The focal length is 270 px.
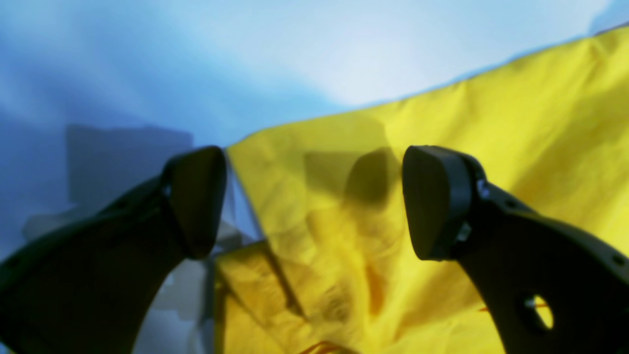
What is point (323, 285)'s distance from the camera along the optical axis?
126 millimetres

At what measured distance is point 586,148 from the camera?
13.4 cm

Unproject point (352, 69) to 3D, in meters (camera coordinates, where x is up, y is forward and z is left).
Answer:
(0.046, 0.112, -0.013)

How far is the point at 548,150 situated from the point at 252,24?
0.499ft

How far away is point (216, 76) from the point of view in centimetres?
10.8

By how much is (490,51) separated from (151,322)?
0.21 metres

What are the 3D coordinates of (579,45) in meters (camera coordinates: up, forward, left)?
(0.063, 0.122, -0.121)

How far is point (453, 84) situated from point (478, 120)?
23 mm

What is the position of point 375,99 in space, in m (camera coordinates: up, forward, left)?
(0.035, 0.115, -0.024)

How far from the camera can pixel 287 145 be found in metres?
0.12

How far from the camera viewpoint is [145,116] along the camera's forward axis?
0.11 metres

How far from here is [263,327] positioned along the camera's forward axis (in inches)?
5.12

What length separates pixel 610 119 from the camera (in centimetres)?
13.2

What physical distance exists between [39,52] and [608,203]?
0.27 meters

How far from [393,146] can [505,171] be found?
62 millimetres

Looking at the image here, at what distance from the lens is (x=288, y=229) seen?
121mm

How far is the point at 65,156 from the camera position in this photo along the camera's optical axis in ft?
0.36

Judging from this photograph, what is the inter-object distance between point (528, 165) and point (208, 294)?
6.82 inches
